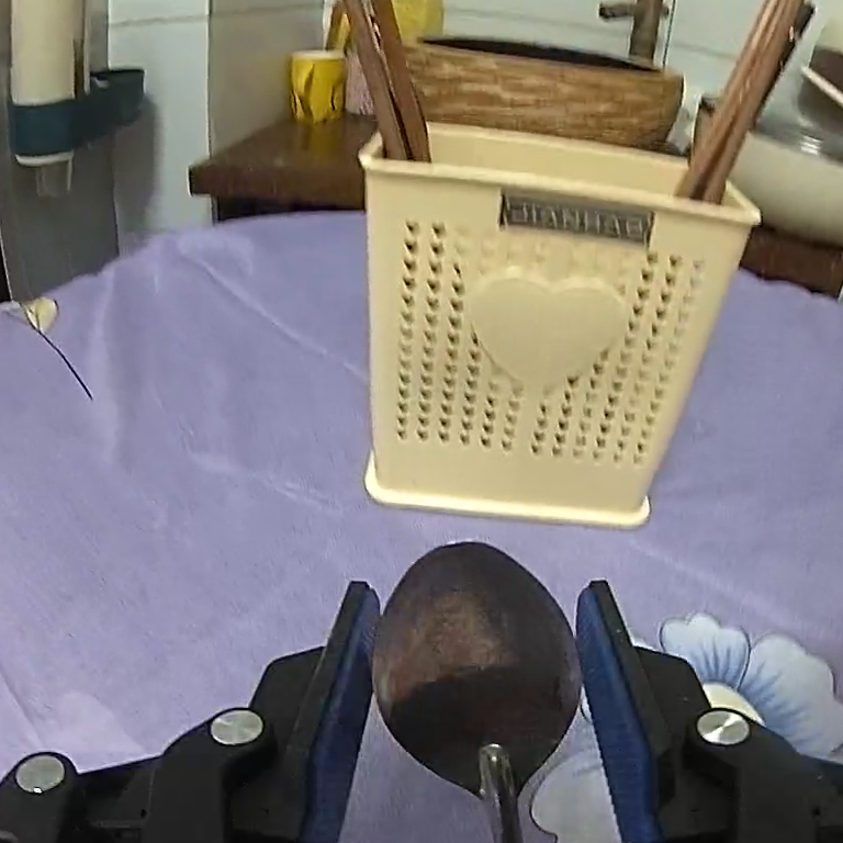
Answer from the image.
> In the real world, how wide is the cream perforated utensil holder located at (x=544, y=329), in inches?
approx. 5.1 in
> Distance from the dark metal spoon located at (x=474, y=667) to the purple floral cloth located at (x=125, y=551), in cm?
approx. 21.9 cm
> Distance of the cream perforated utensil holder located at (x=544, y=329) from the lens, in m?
approx. 0.247 m
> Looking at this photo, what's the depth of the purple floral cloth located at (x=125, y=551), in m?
approx. 0.259 m
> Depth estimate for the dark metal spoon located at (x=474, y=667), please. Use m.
approx. 0.101 m
